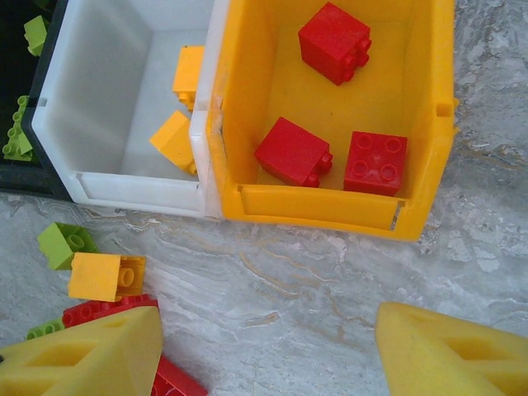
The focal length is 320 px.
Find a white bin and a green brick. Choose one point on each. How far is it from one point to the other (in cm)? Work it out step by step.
White bin: pixel (107, 96), depth ≈ 25.0 cm
Green brick: pixel (61, 239), depth ≈ 23.6 cm
Offset across the image ≈ 11.3 cm
Depth offset = 25.0 - 23.6 = 1.4 cm
Distance = sqrt(offset across the image^2 + depth offset^2) = sqrt(11.3^2 + 1.4^2) = 11.4 cm
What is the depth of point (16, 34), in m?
0.29
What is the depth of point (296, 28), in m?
0.26
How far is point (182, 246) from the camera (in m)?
0.25
